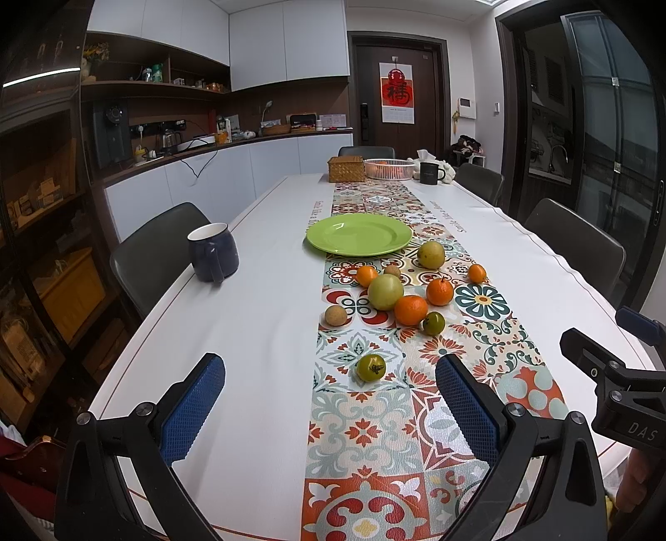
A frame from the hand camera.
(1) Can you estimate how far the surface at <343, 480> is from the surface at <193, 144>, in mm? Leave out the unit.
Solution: 1615
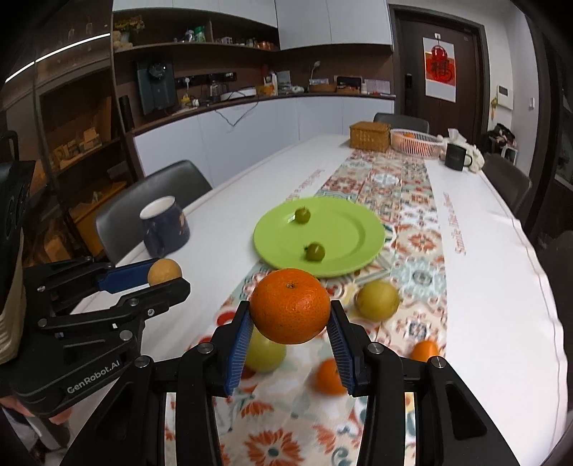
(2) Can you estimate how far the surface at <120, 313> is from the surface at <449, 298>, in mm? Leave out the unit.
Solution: 351
